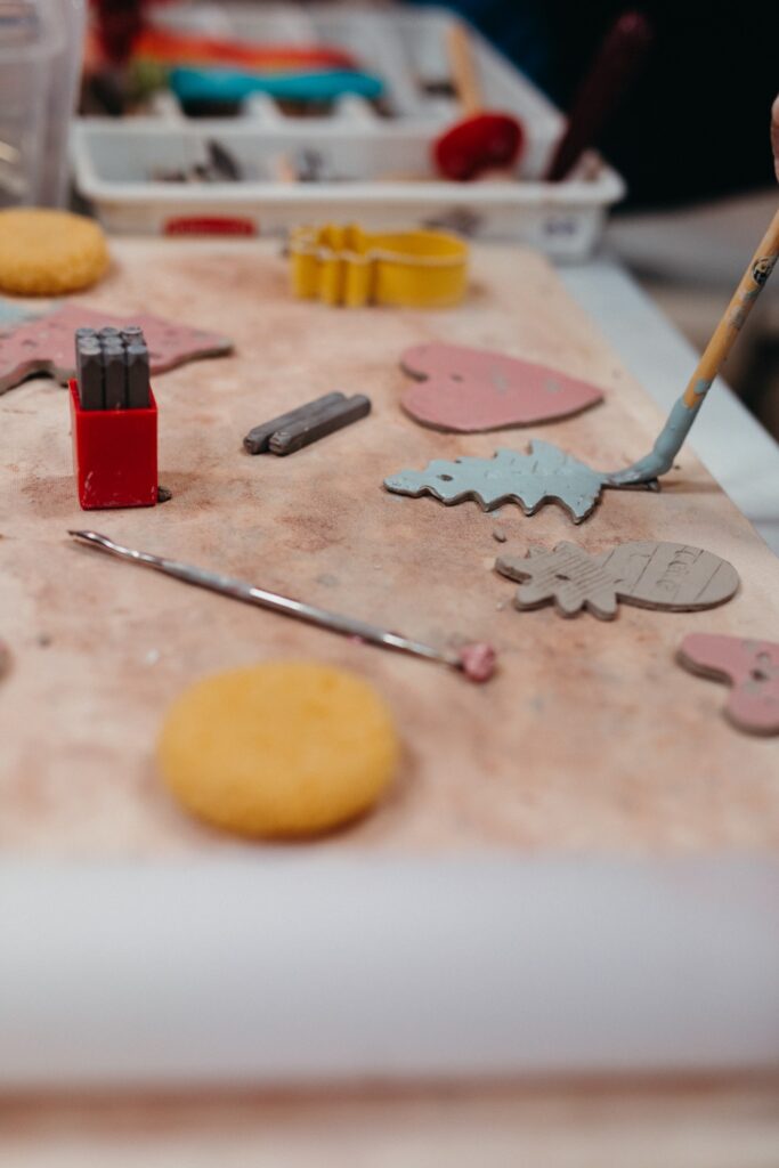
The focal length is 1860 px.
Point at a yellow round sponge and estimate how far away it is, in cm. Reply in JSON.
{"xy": [280, 747], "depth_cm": 60.0}
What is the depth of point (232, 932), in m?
0.560
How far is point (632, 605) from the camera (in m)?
0.700
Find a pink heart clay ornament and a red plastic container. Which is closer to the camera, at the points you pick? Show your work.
Pink heart clay ornament: pixel (487, 389), depth: about 84.4 cm
Red plastic container: pixel (114, 454), depth: about 72.5 cm
Comparison: 72.5 < 84.4
Closer to the camera: red plastic container
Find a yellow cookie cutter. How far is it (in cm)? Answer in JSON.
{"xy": [379, 268], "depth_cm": 93.8}
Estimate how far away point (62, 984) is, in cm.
55.1
